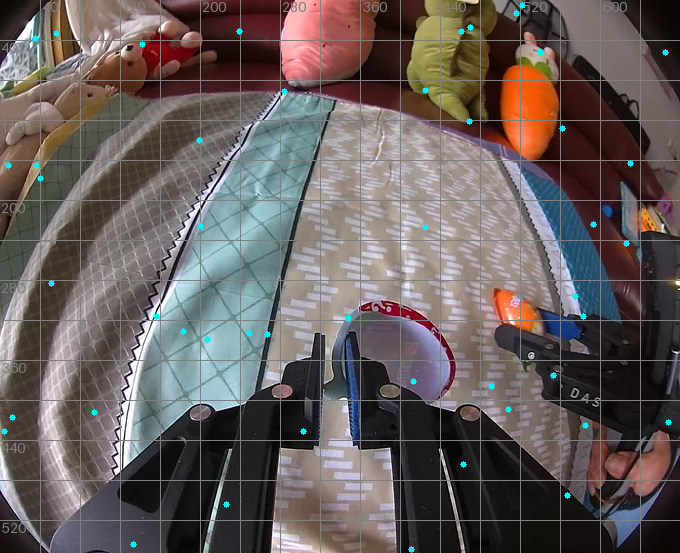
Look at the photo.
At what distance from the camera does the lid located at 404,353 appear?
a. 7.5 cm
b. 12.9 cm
b
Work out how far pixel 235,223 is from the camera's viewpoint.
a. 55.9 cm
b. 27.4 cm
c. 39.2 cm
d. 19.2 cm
d
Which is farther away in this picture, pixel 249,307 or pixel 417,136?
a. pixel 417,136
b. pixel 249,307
a
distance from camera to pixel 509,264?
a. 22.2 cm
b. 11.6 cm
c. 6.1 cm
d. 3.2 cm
a
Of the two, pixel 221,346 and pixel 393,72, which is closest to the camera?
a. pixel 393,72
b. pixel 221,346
b
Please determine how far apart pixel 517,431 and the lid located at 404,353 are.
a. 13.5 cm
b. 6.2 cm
a
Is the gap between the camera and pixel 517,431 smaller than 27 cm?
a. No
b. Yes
b
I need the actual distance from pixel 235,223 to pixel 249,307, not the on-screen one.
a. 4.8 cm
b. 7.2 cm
b
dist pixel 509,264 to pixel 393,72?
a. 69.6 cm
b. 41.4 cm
a
